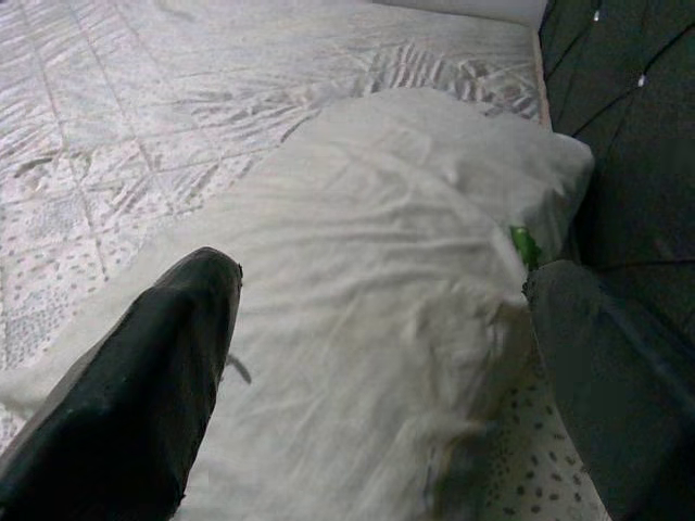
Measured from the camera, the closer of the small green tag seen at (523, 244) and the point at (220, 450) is the point at (220, 450).
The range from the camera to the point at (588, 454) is 8.0 cm.
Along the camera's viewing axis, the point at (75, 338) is 33.1 cm out.
